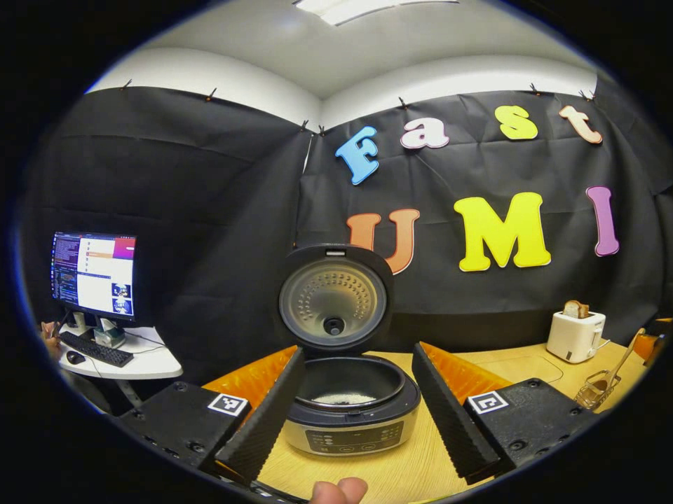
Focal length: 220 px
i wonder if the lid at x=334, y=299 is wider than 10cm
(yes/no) Yes.
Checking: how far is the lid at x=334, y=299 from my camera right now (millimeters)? 369
